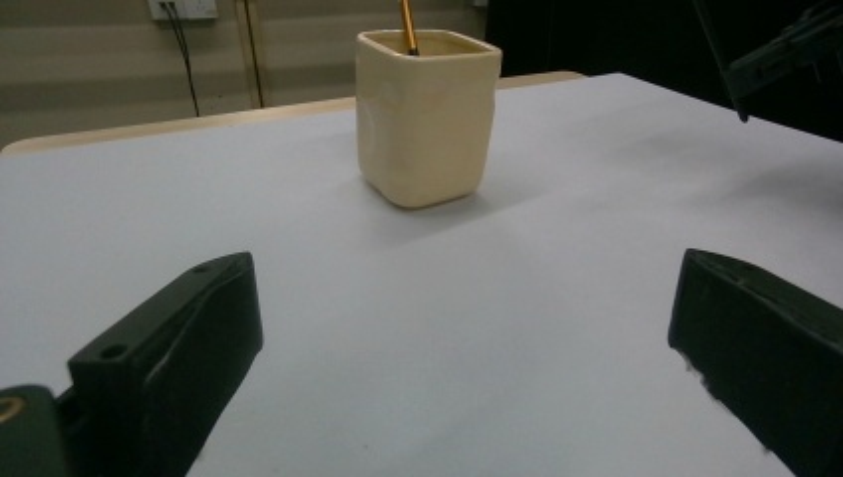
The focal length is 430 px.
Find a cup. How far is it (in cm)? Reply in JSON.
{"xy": [428, 112], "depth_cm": 27.2}
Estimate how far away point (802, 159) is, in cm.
44.8
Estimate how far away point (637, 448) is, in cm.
18.1
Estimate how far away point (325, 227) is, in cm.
29.7
